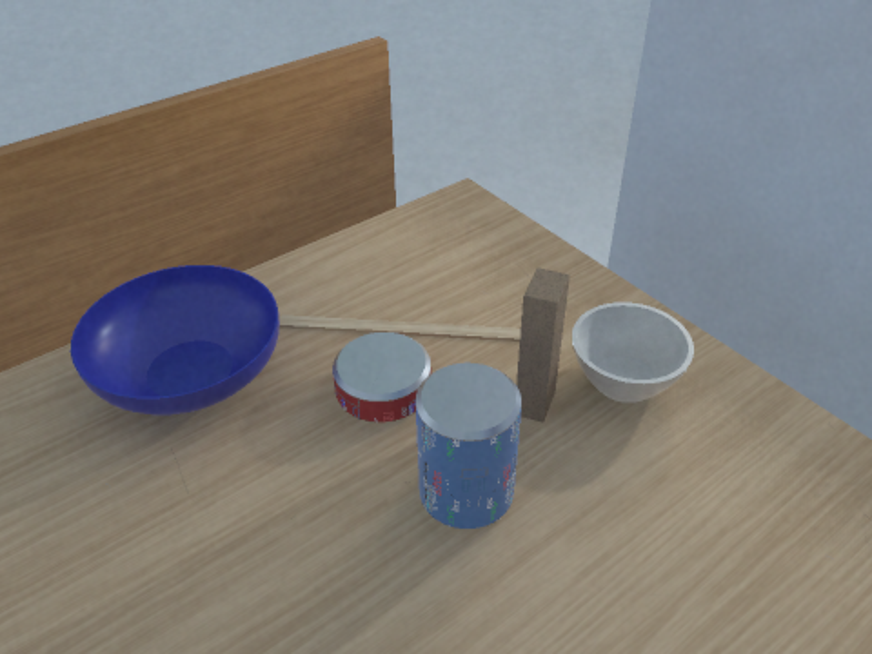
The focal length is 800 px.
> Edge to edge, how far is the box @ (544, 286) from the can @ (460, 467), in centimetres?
5.5 cm
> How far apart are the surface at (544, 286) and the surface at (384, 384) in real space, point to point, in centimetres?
16.1 cm
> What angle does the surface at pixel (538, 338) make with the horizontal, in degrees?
90°
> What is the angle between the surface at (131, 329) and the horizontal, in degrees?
39°
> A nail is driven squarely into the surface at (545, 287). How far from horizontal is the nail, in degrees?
90°
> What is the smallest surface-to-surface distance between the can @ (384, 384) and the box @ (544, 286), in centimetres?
7.6 cm
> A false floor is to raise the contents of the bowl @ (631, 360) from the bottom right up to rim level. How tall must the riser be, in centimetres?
4.3 cm
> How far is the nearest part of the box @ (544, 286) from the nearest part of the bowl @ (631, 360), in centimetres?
1.3 cm
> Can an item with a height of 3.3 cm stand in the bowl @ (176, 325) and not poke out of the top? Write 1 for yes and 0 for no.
1
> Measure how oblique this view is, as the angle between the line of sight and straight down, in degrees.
49°
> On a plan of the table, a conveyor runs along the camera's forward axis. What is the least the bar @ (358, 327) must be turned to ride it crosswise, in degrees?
6°
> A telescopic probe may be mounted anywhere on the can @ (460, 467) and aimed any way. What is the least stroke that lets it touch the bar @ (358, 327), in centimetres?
14.3 cm
